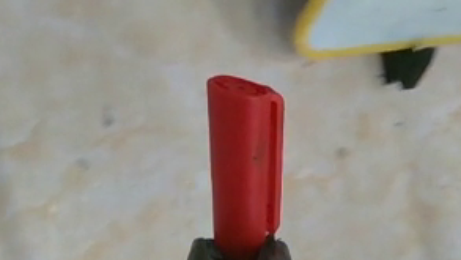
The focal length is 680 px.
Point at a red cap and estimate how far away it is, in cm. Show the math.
Location: (244, 103)
Endpoints: (211, 176), (280, 176)
Span in pixels = 280 − 211 = 69 px
True span ≈ 1.3 cm
Distance from the camera = focal length × true span / span in pixels = 680 × 1.3 / 69 = 12.8 cm
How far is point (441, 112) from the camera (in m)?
0.474
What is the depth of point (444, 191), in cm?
47.0
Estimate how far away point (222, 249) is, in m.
0.134
